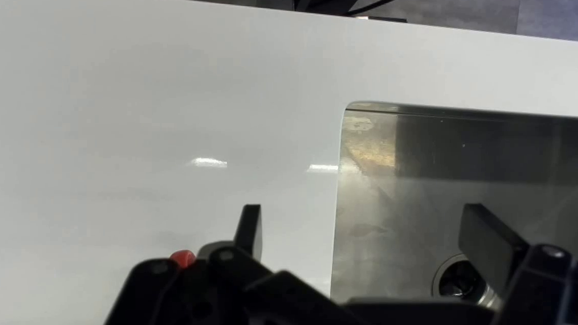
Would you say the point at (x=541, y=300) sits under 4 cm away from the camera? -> No.
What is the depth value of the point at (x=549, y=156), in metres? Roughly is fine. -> Roughly 0.63 m.
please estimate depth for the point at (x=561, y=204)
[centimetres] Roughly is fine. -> Roughly 63 cm.
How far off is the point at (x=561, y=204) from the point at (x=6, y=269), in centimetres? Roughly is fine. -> Roughly 79 cm.
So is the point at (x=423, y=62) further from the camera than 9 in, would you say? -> Yes.
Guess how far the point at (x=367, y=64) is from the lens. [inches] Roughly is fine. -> Roughly 16 in.
